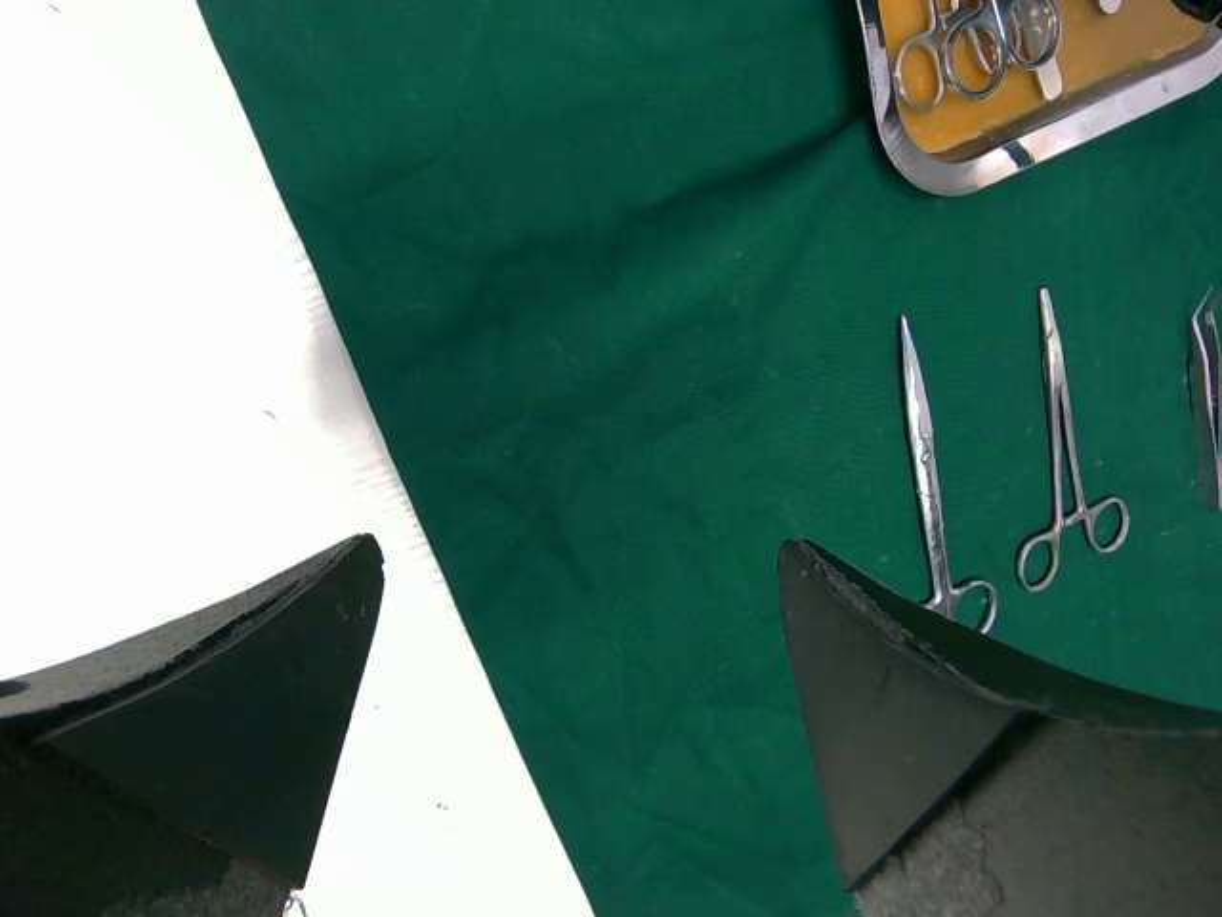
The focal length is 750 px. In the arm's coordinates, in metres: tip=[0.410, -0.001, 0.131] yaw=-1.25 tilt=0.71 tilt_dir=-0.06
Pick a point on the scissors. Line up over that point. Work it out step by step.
Scissors: pixel (1083, 514)
Where the gripper would land: (497, 448)
Gap right in the image: about 0.278 m
Gap up in the image: about -0.051 m
Image right, in the arm's axes = (cos(yaw), sin(yaw)) = (cos(-1.25), sin(-1.25)) = (0.315, -0.949)
Image up, in the arm's axes = (-sin(yaw), cos(yaw)) = (0.949, 0.315)
Move = gap right * image right + gap up * image up = 0.278 * (0.315, -0.949) + (-0.051) * (0.949, 0.315) = (0.039, -0.280) m
Goal = tip + move = (0.410, -0.001) + (0.039, -0.280) = (0.449, -0.281) m
Length of the move = sqrt(0.039^2 + (-0.280)^2) = 0.283 m
Lined up before the move (within 0.02 m)? 0.283 >= 0.02, so no
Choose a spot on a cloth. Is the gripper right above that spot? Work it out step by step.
Cloth: pixel (621, 247)
Where the gripper would land: (497, 448)
Gap right in the image: about 0.042 m
Gap up in the image: about 0.064 m
Image right, in the arm's axes = (cos(yaw), sin(yaw)) = (cos(-1.25), sin(-1.25)) = (0.315, -0.949)
Image up, in the arm's axes = (-sin(yaw), cos(yaw)) = (0.949, 0.315)
Move = gap right * image right + gap up * image up = 0.042 * (0.315, -0.949) + 0.064 * (0.949, 0.315) = (0.074, -0.020) m
Goal = tip + move = (0.410, -0.001) + (0.074, -0.020) = (0.484, -0.021) m
Length of the move = sqrt(0.074^2 + (-0.020)^2) = 0.077 m
Lined up (within 0.02 m)? 0.077 >= 0.02, so no
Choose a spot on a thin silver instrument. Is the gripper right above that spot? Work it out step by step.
Thin silver instrument: pixel (1207, 342)
Where the gripper would land: (497, 448)
Gap right in the image: about 0.339 m
Gap up in the image: about 0.028 m
Image right, in the arm's axes = (cos(yaw), sin(yaw)) = (cos(-1.25), sin(-1.25)) = (0.315, -0.949)
Image up, in the arm's axes = (-sin(yaw), cos(yaw)) = (0.949, 0.315)
Move = gap right * image right + gap up * image up = 0.339 * (0.315, -0.949) + 0.028 * (0.949, 0.315) = (0.133, -0.313) m
Goal = tip + move = (0.410, -0.001) + (0.133, -0.313) = (0.543, -0.314) m
Length of the move = sqrt(0.133^2 + (-0.313)^2) = 0.340 m
Lined up (within 0.02 m)? 0.340 >= 0.02, so no
